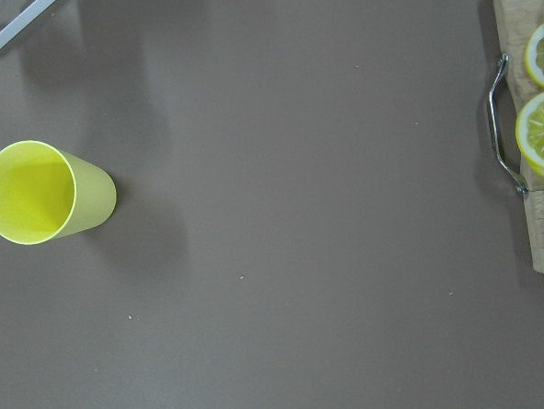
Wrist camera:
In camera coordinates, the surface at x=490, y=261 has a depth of 0.348m.
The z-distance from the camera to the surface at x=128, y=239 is 0.384m.
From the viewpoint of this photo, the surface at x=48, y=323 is 0.391m away.
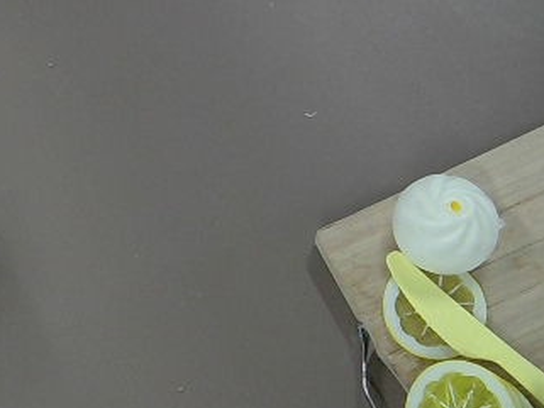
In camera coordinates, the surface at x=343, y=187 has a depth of 0.518m.
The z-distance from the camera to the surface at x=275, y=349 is 0.478m.
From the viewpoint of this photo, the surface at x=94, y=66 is 0.554m away.
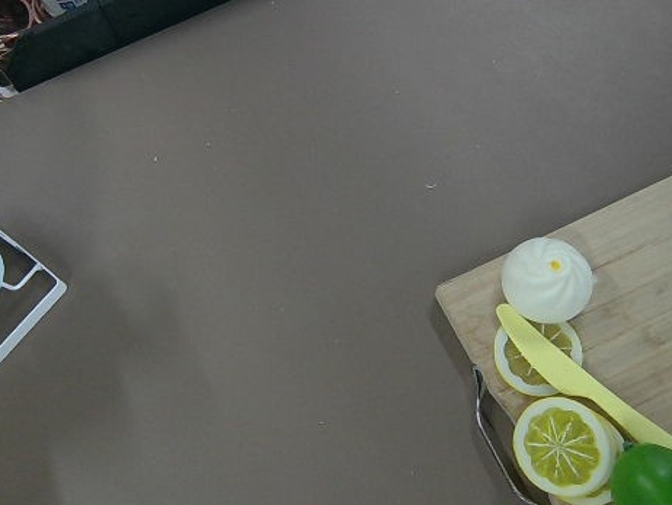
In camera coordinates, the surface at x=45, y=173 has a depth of 0.575m.
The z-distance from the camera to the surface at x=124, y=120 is 0.589m.
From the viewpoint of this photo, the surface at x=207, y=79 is 0.598m away.
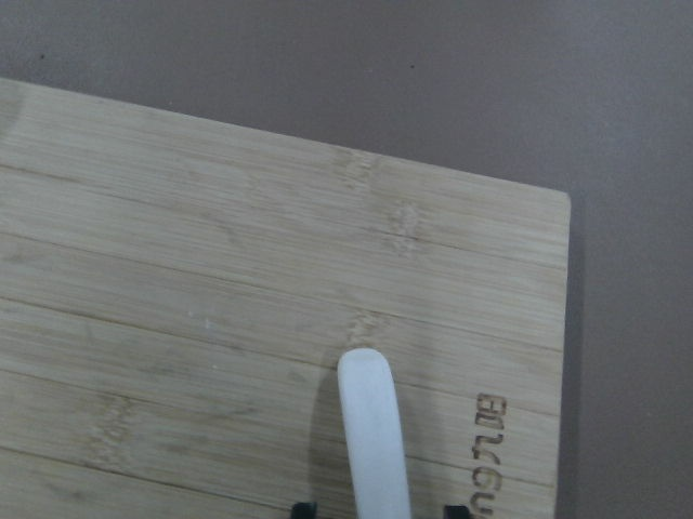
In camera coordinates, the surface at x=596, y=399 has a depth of 0.186m.
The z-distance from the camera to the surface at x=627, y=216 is 0.213m.
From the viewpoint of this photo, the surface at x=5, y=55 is 0.218m away.
